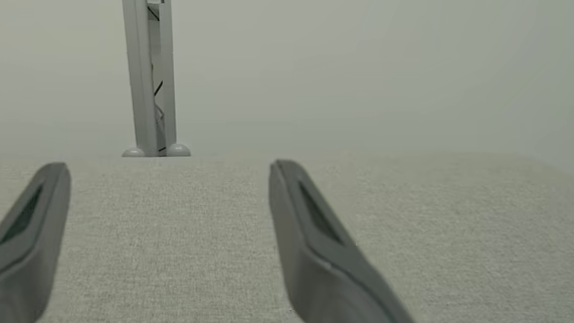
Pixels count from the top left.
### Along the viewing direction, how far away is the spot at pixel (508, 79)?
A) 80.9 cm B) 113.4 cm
A) 80.9 cm

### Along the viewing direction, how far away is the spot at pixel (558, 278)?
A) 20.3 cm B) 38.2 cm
B) 38.2 cm

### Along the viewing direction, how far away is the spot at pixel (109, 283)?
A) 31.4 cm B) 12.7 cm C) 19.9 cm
A) 31.4 cm

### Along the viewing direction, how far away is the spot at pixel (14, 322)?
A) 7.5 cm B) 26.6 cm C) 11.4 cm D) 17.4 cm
A) 7.5 cm

